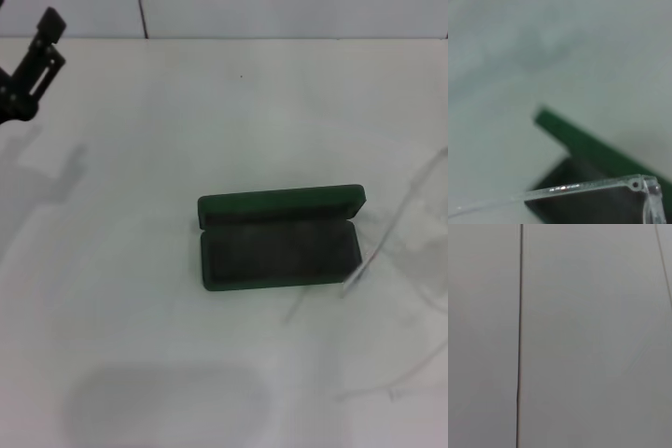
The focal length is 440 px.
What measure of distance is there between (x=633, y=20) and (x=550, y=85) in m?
0.13

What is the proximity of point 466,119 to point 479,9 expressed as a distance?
0.27 m

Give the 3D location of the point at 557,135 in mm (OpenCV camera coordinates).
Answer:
(-2, 19, 358)

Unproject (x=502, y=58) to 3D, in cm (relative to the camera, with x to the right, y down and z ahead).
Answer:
(-7.9, -7.3, 60.1)

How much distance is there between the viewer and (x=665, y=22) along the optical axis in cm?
52.6

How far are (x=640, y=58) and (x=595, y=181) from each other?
17.0cm

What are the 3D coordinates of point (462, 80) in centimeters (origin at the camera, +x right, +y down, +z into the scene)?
(-13.4, -4.3, 60.0)

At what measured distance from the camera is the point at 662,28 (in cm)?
51.9

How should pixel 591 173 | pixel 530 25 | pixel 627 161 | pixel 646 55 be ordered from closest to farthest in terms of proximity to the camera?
pixel 627 161 < pixel 591 173 < pixel 646 55 < pixel 530 25

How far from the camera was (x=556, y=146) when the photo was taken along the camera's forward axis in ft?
1.47

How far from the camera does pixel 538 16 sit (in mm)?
643

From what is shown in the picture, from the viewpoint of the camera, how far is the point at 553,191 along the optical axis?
1.316 feet

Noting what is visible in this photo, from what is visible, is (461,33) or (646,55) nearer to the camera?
(646,55)

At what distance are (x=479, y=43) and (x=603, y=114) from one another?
0.28m

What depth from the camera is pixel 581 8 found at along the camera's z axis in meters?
0.61

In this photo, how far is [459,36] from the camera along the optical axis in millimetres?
692

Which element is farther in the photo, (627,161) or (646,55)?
(646,55)

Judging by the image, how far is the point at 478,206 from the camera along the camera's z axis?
0.43 meters

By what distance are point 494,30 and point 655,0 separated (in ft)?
0.79

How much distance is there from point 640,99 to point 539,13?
0.26 metres

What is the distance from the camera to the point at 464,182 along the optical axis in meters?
0.46

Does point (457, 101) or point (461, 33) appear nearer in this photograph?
point (457, 101)

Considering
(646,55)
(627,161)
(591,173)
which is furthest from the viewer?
(646,55)
